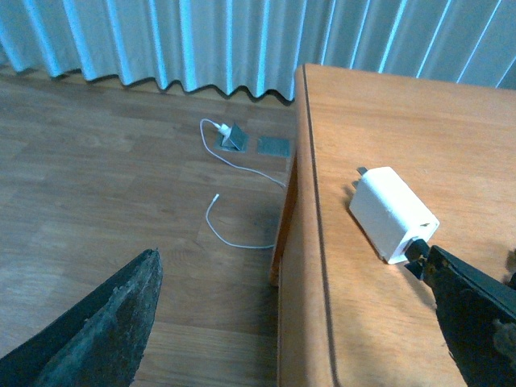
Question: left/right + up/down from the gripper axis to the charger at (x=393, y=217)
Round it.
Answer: 7 centimeters right / 3 centimeters down.

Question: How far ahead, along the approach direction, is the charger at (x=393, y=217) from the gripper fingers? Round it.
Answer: Around 7 centimeters.

